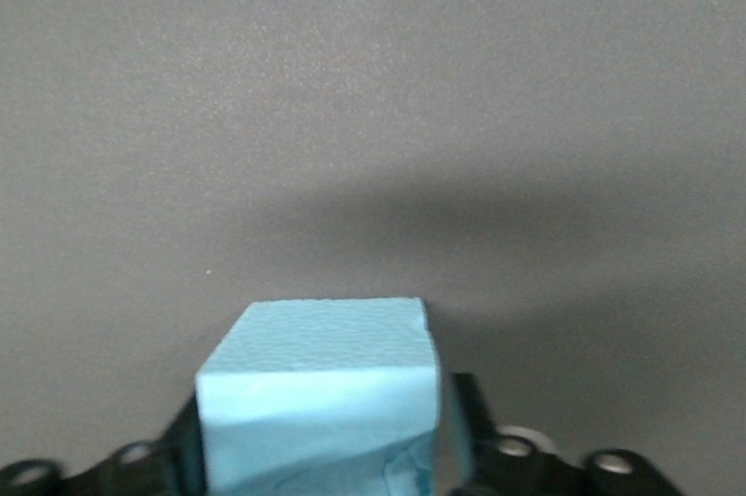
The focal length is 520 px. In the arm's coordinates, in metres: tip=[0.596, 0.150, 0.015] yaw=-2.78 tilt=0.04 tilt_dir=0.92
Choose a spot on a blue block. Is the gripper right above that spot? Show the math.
Blue block: at (320, 410)
Going straight down, the gripper lands at: (341, 419)
Gap right in the picture: about 0.001 m
Gap up in the picture: about 0.024 m
Picture right, in the arm's axes = (cos(yaw), sin(yaw)) = (cos(-2.78), sin(-2.78)) = (-0.935, -0.354)
Picture up, in the arm's axes = (-sin(yaw), cos(yaw)) = (0.354, -0.935)
Move = gap right * picture right + gap up * picture up = 0.001 * (-0.935, -0.354) + 0.024 * (0.354, -0.935) = (0.008, -0.023) m
Goal = tip + move = (0.596, 0.150) + (0.008, -0.023) = (0.604, 0.127) m
Distance to move = sqrt(0.008^2 + (-0.023)^2) = 0.024 m
Lined up (within 0.02 m)? 0.024 >= 0.02, so no
